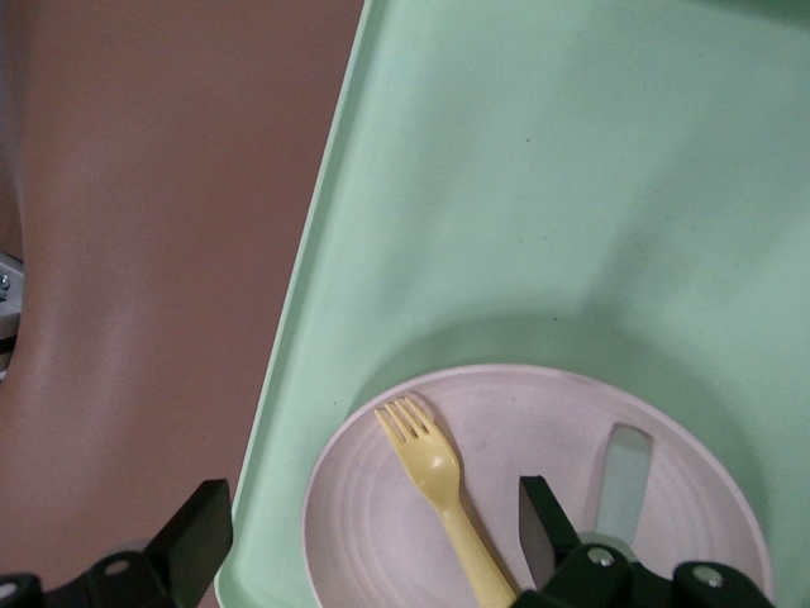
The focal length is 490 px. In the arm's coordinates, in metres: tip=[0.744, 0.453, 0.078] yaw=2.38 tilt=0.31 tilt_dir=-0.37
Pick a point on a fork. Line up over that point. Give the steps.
Fork: at (437, 475)
Spot straight below the gripper: (421, 409)
Offset right in the picture ≈ 0.007 m
Offset up in the picture ≈ -0.033 m
Picture right, in the arm's axes = (cos(yaw), sin(yaw)) = (cos(2.38), sin(2.38)) = (-0.724, 0.690)
Picture up, in the arm's axes = (-sin(yaw), cos(yaw)) = (-0.690, -0.724)
Move = offset right * picture right + offset up * picture up = 0.007 * (-0.724, 0.690) + (-0.033) * (-0.690, -0.724) = (0.018, 0.029) m
Goal = tip + move = (0.744, 0.453) + (0.018, 0.029) = (0.762, 0.482) m
Distance to move = sqrt(0.018^2 + 0.029^2) = 0.034 m
Lined up already (within 0.02 m)? 0.034 >= 0.02, so no
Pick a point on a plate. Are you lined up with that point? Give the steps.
Plate: at (532, 419)
Spot straight below the gripper: (421, 409)
Offset right in the picture ≈ 0.049 m
Offset up in the picture ≈ -0.003 m
Picture right, in the arm's axes = (cos(yaw), sin(yaw)) = (cos(2.38), sin(2.38)) = (-0.724, 0.690)
Picture up, in the arm's axes = (-sin(yaw), cos(yaw)) = (-0.690, -0.724)
Move = offset right * picture right + offset up * picture up = 0.049 * (-0.724, 0.690) + (-0.003) * (-0.690, -0.724) = (-0.033, 0.036) m
Goal = tip + move = (0.744, 0.453) + (-0.033, 0.036) = (0.711, 0.489) m
Distance to move = sqrt((-0.033)^2 + 0.036^2) = 0.049 m
Lined up (within 0.02 m)? 0.049 >= 0.02, so no
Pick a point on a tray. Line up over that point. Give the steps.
Tray: at (544, 190)
Spot straight below the gripper: (421, 409)
Offset right in the picture ≈ 0.048 m
Offset up in the picture ≈ 0.096 m
Picture right, in the arm's axes = (cos(yaw), sin(yaw)) = (cos(2.38), sin(2.38)) = (-0.724, 0.690)
Picture up, in the arm's axes = (-sin(yaw), cos(yaw)) = (-0.690, -0.724)
Move = offset right * picture right + offset up * picture up = 0.048 * (-0.724, 0.690) + 0.096 * (-0.690, -0.724) = (-0.101, -0.036) m
Goal = tip + move = (0.744, 0.453) + (-0.101, -0.036) = (0.643, 0.417) m
Distance to move = sqrt((-0.101)^2 + (-0.036)^2) = 0.107 m
Lined up already (within 0.02 m)? 0.107 >= 0.02, so no
